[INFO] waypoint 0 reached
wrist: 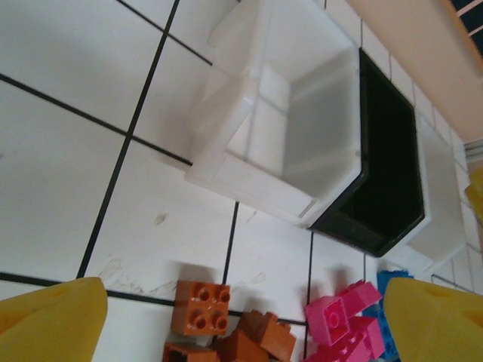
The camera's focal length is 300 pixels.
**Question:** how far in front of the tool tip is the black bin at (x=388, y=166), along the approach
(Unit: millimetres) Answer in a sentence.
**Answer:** The axial distance from the jaws to the black bin at (x=388, y=166) is 247mm.

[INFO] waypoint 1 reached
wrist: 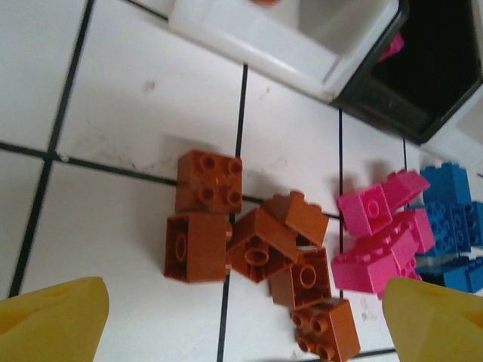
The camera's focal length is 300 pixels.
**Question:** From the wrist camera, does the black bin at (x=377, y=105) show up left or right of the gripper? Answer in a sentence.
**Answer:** The side of the gripper that the black bin at (x=377, y=105) is on is the right.

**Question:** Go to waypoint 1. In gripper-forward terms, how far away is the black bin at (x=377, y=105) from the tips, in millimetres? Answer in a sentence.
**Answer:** Depth-wise, along the approach, the black bin at (x=377, y=105) lies in front of the fingers by 162mm.

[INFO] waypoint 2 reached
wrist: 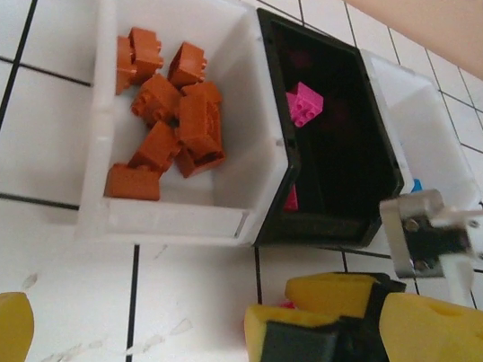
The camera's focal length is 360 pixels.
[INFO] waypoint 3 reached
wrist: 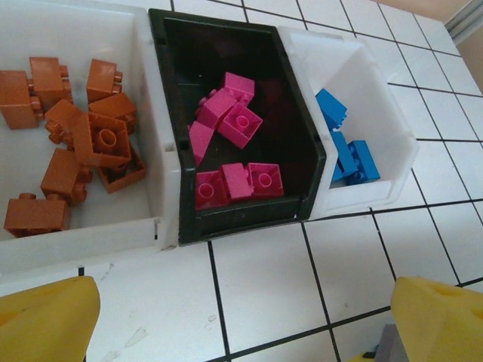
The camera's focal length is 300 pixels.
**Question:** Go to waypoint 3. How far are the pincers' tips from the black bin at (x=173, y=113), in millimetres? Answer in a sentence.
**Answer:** The gap from the gripper tips to the black bin at (x=173, y=113) is around 143mm.

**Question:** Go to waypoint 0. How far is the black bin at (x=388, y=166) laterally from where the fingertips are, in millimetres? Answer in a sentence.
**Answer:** The lateral offset of the black bin at (x=388, y=166) from the gripper fingertips is 169mm right.

